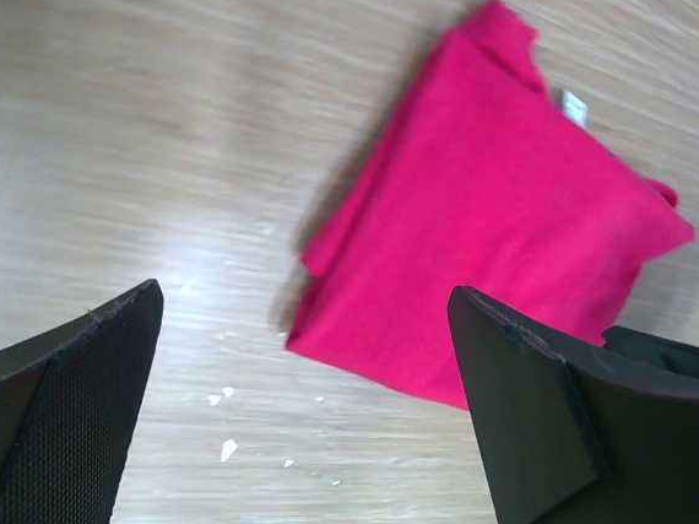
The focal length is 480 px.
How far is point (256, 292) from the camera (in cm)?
30.7
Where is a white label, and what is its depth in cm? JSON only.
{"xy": [573, 107], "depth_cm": 33.9}
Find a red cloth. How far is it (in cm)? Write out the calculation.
Location: (483, 192)
Endpoints: (358, 373), (578, 127)
Apparent size = sqrt((578 - 358)**2 + (373 - 127)**2) = 330 px
Actual size ~ 22.3 cm
Depth = focal length * actual size / apparent size = 480 * 22.3 / 330 = 32.4 cm
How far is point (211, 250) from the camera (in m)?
0.29
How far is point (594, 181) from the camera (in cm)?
33.6
